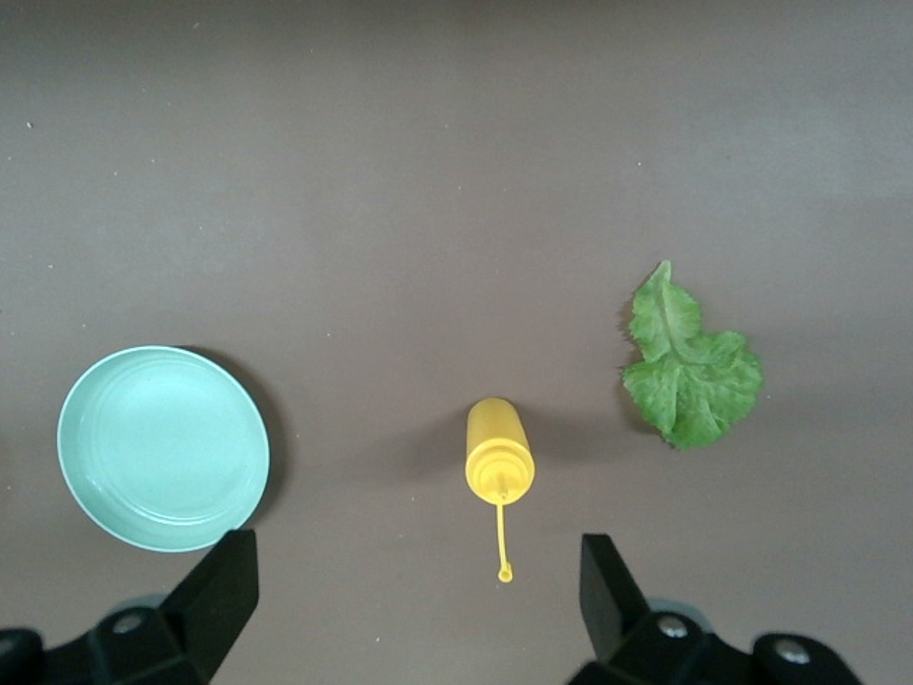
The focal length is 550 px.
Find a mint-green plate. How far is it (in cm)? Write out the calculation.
Position in the image: (163, 445)
Edge pixels: (59, 449), (268, 449)
Size in pixels = 268 - 59 = 209 px
Real size ~ 19.8 cm
Distance = focal length * real size / size in pixels = 550 * 19.8 / 209 = 52.1 cm
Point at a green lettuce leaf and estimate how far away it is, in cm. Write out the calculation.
Position in the image: (695, 384)
Edge pixels: (634, 317), (737, 420)
Size in pixels = sqrt((737 - 634)**2 + (420 - 317)**2) = 146 px
Real size ~ 13.9 cm
Distance = focal length * real size / size in pixels = 550 * 13.9 / 146 = 52.4 cm
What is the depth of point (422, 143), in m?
0.487
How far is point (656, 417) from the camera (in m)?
0.489
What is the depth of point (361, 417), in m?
0.525
